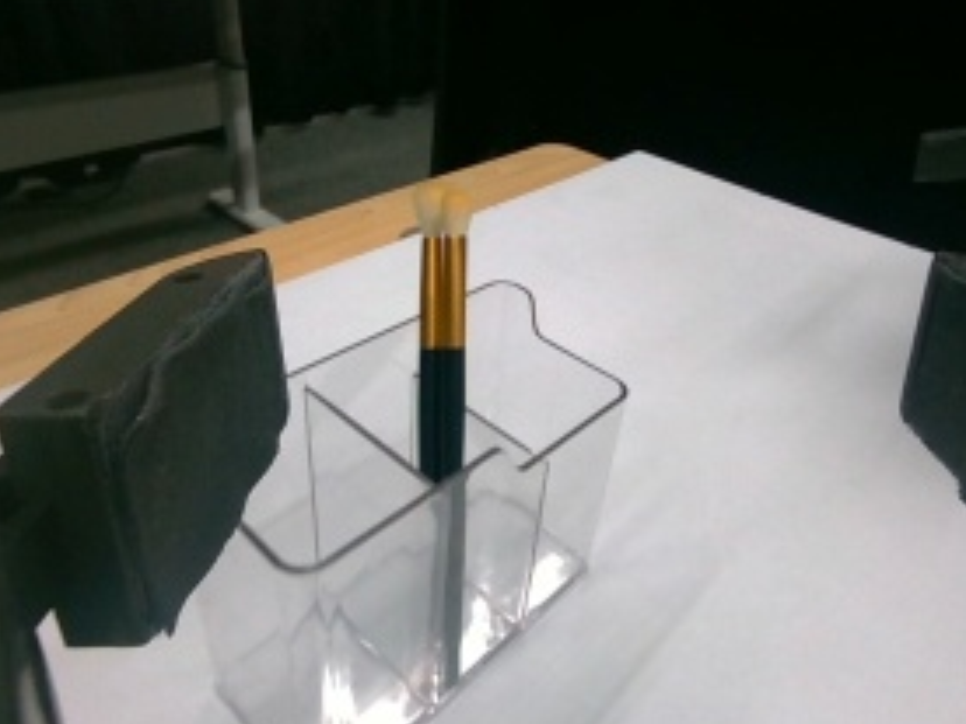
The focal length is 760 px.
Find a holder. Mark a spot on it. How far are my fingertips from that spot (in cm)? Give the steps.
Where the fingertips would meet: at (575, 289), depth ≈ 10.8 cm
Holder: at (386, 575), depth ≈ 18.1 cm
Ahead = object depth − fingertip depth = 18.1 − 10.8 = 7.3 cm
Right of the fingertips ≈ -4.2 cm
Down from the fingertips ≈ 6.5 cm
Total distance = √(ahead² + right² + down²) = √(7.3² + (-4.2)² + 6.5²) = 10.6 cm
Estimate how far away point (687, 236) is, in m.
0.566
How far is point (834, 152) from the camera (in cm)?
101.0
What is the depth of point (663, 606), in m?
0.283
